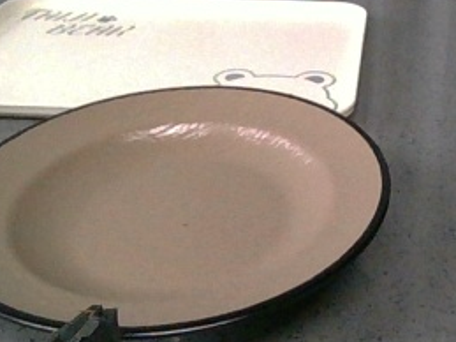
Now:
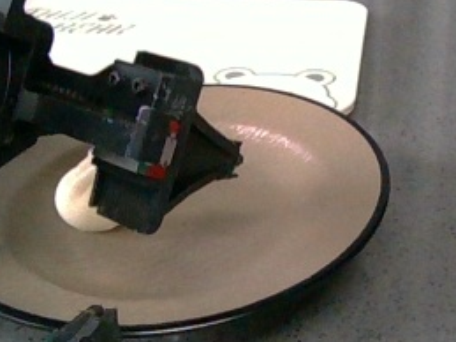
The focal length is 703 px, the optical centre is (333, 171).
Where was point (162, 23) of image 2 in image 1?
[161, 25]
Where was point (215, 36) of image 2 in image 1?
[214, 37]
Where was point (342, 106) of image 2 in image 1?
[342, 108]
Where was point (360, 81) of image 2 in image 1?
[359, 83]
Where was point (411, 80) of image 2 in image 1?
[410, 82]
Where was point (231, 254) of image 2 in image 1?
[232, 256]
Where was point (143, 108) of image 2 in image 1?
moved
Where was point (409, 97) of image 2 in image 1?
[409, 99]
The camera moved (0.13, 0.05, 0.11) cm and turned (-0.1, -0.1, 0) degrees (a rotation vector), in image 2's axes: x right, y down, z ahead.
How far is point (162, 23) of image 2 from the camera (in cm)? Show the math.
In image 1: (161, 25)
Lens distortion: small
Without the rotation = (161, 25) rotated by (0.1, 0.1, 0) degrees = (162, 24)
Disparity in y = 24 - 23 = 1 px, too small to triangulate
Depth by eye: about 68.9 cm
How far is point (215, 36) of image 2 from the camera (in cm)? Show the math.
In image 1: (214, 37)
Lens distortion: small
Without the rotation = (214, 37) rotated by (0.1, 0.1, 0) degrees = (215, 36)
Disparity in x = 215 - 215 = 0 px, too small to triangulate
Depth by eye: about 66.2 cm
